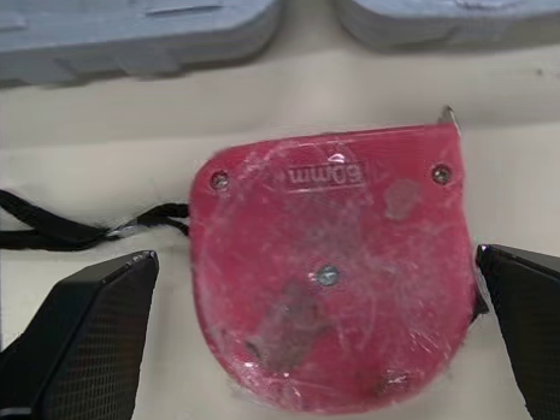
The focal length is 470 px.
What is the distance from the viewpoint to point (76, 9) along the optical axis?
0.370 ft

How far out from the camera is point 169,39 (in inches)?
3.88

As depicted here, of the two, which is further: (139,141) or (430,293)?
(139,141)

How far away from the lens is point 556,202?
0.358 feet

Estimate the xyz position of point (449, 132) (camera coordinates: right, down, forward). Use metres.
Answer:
(0.034, -0.015, 0.095)

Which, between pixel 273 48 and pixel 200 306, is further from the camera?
pixel 273 48

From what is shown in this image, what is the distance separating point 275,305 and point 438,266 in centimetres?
3.2

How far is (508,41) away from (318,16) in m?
0.046

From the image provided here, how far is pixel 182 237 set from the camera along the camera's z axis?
0.361 ft

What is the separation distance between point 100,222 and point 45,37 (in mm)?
41

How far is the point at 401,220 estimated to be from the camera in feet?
0.303

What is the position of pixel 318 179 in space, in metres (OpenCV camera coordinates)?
(0.008, -0.006, 0.094)

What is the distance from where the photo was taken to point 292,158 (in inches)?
3.74

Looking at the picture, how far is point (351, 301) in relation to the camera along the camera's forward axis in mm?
90

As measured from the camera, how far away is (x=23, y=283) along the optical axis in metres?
0.109

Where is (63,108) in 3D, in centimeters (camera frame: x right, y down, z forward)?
(-5.4, -2.5, 11.6)

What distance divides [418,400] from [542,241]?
0.046 metres

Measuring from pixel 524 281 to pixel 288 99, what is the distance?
0.065 m

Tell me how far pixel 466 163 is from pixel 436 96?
17 mm

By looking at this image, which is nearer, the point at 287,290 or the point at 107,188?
the point at 287,290

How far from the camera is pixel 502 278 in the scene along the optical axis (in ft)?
0.304
